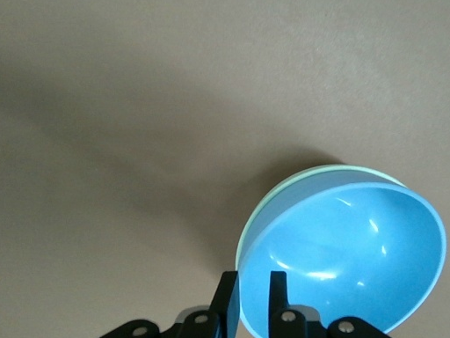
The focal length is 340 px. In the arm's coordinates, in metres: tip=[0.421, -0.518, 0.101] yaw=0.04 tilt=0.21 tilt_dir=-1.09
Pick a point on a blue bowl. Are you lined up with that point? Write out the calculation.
Blue bowl: at (353, 255)
Where the gripper would land: (250, 204)
Gap right in the image ~ 0.077 m
Gap up in the image ~ -0.037 m
Image right, in the arm's axes = (cos(yaw), sin(yaw)) = (cos(0.04), sin(0.04)) = (0.999, 0.040)
Image up, in the arm's axes = (-sin(yaw), cos(yaw)) = (-0.040, 0.999)
Move = gap right * image right + gap up * image up = 0.077 * (0.999, 0.040) + (-0.037) * (-0.040, 0.999) = (0.078, -0.034) m
Goal = tip + move = (0.421, -0.518) + (0.078, -0.034) = (0.499, -0.552) m
Distance to move = sqrt(0.078**2 + (-0.034)**2) = 0.085 m
Lined up (within 0.02 m)? 0.085 >= 0.02, so no
